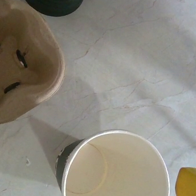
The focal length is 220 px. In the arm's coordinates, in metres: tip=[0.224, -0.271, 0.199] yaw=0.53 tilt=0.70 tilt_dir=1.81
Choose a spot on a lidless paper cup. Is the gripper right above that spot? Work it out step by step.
Lidless paper cup: at (114, 181)
Going straight down, the gripper lands at: (32, 158)
Error right in the image ≈ 0.089 m
Error up in the image ≈ -0.024 m
Image right, in the arm's axes = (cos(yaw), sin(yaw)) = (cos(0.53), sin(0.53)) = (0.863, 0.506)
Image up, in the arm's axes = (-sin(yaw), cos(yaw)) = (-0.506, 0.863)
Move = error right · image right + error up · image up = 0.089 · (0.863, 0.506) + (-0.024) · (-0.506, 0.863) = (0.089, 0.024) m
Goal = tip + move = (0.224, -0.271) + (0.089, 0.024) = (0.313, -0.247) m
Length of the move = √(0.089² + 0.024²) = 0.092 m
Lined up (within 0.02 m)? 0.092 ≥ 0.02, so no
